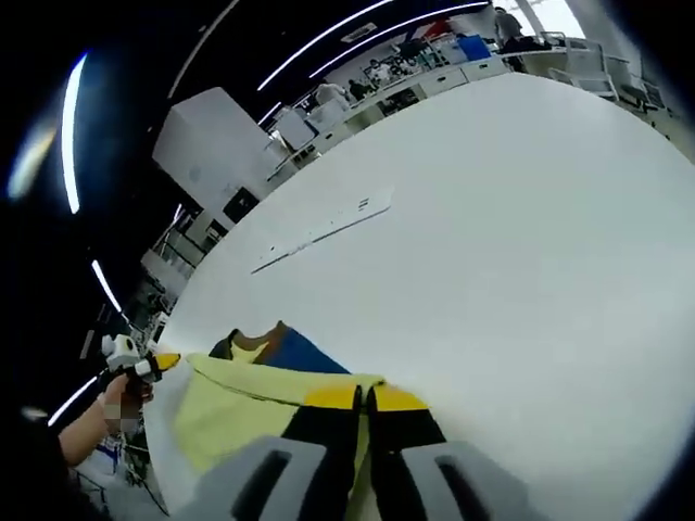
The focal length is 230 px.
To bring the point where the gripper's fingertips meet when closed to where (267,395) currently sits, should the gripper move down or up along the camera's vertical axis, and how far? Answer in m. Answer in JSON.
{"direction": "down", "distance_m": 0.041}

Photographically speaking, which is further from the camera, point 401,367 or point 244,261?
point 244,261

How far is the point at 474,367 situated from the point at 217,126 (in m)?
3.245

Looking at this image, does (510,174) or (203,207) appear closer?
(510,174)

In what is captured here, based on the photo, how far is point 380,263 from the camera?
0.664ft

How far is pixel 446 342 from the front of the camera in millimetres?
123

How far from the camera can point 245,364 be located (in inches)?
7.93

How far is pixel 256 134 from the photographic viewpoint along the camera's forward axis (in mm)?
2481

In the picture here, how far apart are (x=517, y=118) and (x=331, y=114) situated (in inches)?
81.36

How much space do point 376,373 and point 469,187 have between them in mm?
185

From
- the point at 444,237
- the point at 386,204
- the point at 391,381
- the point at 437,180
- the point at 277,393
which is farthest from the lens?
the point at 386,204

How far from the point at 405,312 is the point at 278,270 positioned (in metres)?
0.239

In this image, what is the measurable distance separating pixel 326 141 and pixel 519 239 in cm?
218.7

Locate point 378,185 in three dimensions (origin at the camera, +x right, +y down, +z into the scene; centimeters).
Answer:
(2.5, -13.2, 31.1)

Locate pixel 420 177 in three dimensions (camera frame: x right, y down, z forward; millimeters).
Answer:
(73, -121, 256)

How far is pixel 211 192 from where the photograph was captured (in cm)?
234.7

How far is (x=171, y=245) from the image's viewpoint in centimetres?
416.5

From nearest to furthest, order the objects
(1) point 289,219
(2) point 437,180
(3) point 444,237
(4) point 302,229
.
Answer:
(3) point 444,237 → (2) point 437,180 → (4) point 302,229 → (1) point 289,219

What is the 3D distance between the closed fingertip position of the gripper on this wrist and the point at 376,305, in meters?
0.057

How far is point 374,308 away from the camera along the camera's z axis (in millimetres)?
173

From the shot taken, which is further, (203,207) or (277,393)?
(203,207)

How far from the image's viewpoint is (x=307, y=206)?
44.7 cm

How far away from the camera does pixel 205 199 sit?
2.423 metres

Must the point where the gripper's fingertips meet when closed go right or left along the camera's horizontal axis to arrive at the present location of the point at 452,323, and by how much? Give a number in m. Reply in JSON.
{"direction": "right", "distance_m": 0.043}

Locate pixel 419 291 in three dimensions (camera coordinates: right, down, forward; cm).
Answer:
(4.1, 1.1, 15.8)

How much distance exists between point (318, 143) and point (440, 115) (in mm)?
1866

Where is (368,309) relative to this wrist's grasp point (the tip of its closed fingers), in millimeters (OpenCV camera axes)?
(-6, -29, 49)
